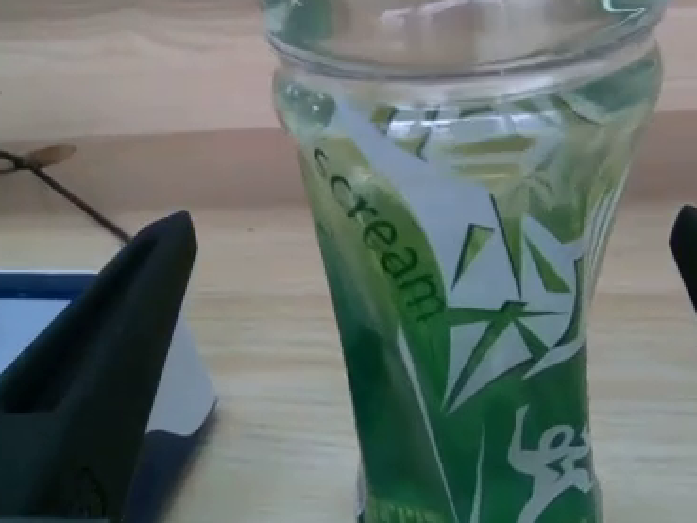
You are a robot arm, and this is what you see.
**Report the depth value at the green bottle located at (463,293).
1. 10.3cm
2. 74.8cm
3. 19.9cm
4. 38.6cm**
1. 10.3cm

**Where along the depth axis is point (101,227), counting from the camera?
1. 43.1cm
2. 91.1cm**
1. 43.1cm

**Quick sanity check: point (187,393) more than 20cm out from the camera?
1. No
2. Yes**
2. Yes

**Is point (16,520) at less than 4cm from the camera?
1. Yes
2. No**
2. No

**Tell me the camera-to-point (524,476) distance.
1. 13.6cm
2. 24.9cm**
1. 13.6cm

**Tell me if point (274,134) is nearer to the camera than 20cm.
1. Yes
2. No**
2. No

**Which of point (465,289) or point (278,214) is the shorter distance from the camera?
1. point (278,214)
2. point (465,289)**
2. point (465,289)

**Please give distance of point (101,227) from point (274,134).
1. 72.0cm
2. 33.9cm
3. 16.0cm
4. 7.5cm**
3. 16.0cm

